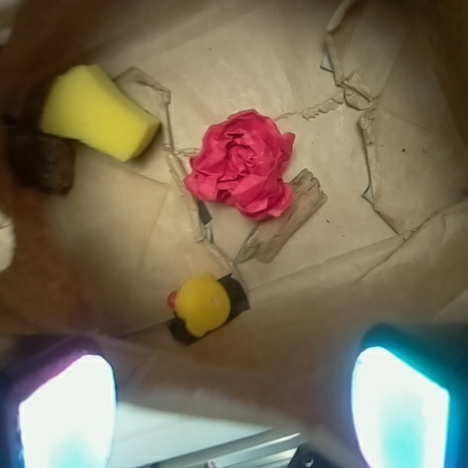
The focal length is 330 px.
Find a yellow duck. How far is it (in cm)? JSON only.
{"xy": [204, 304], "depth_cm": 19.2}
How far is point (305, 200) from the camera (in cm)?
18.4
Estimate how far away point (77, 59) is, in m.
0.19
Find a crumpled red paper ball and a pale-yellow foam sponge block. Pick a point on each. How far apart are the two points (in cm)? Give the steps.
Crumpled red paper ball: pixel (245, 163), depth ~ 16.2 cm
Pale-yellow foam sponge block: pixel (98, 112), depth ~ 16.9 cm
Gap in the image plane ~ 8.2 cm
Depth gap = 16.9 - 16.2 = 0.7 cm
Straight-line distance = sqrt(gap in the image plane**2 + depth gap**2) = sqrt(8.2**2 + 0.7**2) = 8.2 cm
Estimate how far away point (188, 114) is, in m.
0.20
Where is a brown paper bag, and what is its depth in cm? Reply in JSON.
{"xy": [393, 146], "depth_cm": 18.7}
